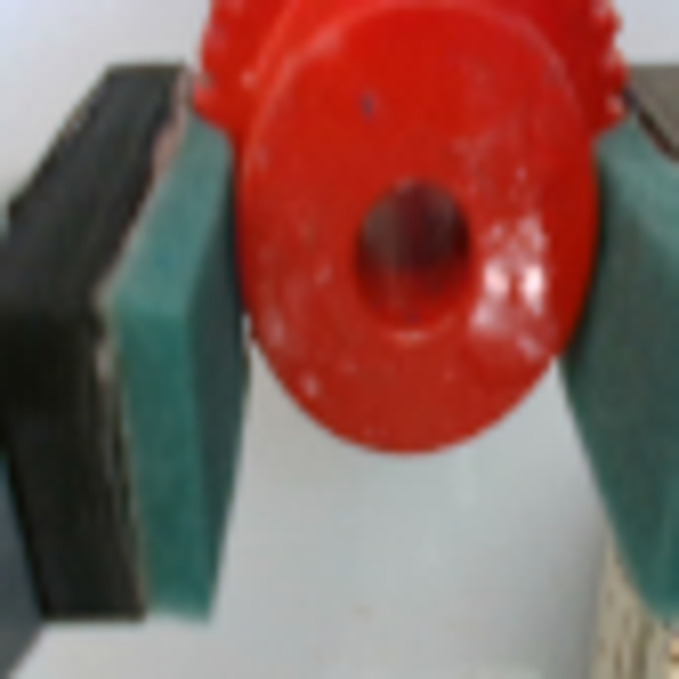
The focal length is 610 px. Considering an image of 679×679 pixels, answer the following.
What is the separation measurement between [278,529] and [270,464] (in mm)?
42

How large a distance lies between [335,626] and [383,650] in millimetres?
40

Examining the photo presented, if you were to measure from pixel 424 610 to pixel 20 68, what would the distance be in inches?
14.64

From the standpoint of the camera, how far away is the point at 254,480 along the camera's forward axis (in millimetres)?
319

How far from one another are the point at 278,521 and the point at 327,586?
55 millimetres

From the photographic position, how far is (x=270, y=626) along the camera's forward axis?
351 millimetres

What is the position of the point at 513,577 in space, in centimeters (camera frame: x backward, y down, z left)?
(-35.6, 14.7, -10.5)

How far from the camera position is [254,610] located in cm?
34.5

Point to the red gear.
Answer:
(400, 238)

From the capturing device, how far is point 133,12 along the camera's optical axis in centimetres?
26.1

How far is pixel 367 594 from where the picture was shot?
0.35 m

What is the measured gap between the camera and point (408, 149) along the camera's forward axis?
9.7 centimetres

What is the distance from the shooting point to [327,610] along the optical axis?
351 mm

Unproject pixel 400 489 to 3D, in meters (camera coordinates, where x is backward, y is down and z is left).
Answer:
(-0.330, 0.081, -0.031)

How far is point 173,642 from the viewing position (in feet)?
1.14
